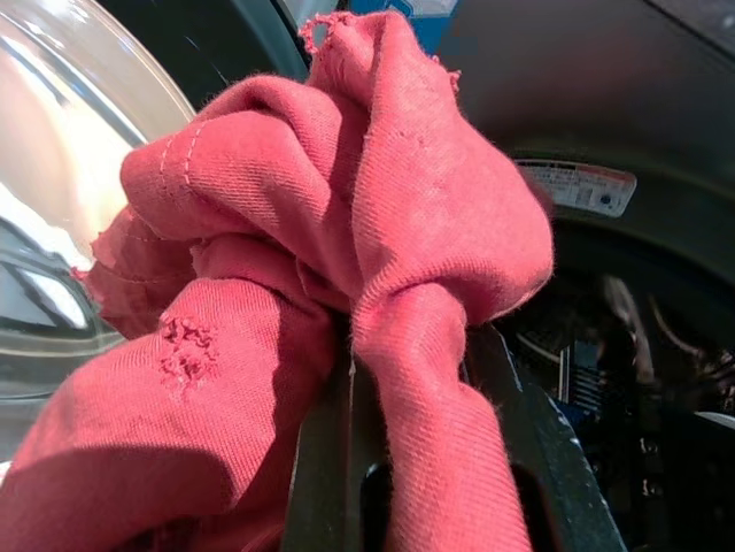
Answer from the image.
nearest pick (pixel (407,251), pixel (459,50)): pixel (407,251)
nearer item, pixel (663,169) vs pixel (317,165): pixel (317,165)
distance from camera to pixel (670,257): 240 mm
pixel (708,238) depth (from camera): 223 mm
distance between pixel (317,165) and pixel (399,122): 19 mm
true distance pixel (670,257) to pixel (708,238): 20 mm
pixel (399,122) distance from lens: 83 mm
